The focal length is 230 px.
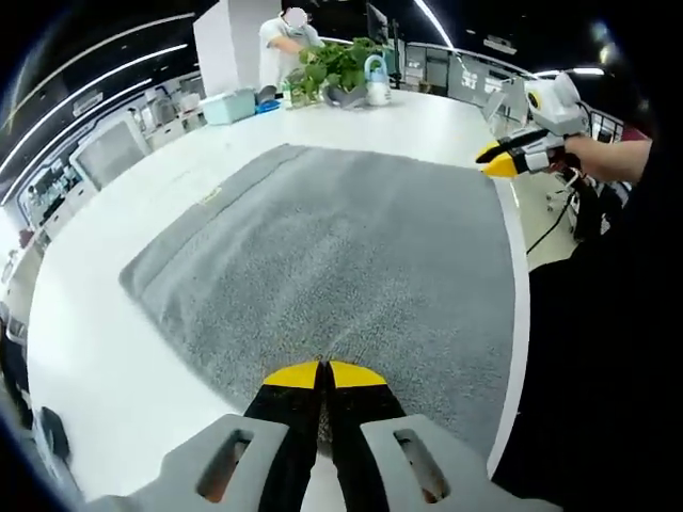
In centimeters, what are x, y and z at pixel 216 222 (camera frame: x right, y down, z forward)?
(-12.5, -4.0, 21.9)

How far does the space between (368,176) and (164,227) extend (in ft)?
0.892

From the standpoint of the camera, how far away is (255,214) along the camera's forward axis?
21.8 centimetres

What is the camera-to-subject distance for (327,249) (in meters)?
0.178

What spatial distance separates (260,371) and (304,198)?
0.173 metres

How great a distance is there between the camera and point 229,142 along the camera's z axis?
18.55 inches

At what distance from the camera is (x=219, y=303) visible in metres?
0.148

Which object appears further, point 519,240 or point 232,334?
point 519,240

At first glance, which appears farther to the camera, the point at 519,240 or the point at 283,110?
the point at 283,110

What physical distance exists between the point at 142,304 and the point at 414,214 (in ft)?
0.890

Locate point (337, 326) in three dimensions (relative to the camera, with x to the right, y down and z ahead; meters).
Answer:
(0.003, 0.041, 0.133)

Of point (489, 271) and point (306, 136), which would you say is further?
point (306, 136)

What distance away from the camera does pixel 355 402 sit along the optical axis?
0.072m

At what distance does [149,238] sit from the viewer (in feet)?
0.746

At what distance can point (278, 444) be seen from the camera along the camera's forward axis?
48 mm

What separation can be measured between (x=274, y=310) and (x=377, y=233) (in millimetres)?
104

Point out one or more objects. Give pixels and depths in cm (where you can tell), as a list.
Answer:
- white table (96,352)
- grey fuzzy towel (342,256): 17.2 cm

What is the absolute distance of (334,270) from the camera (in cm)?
16.3
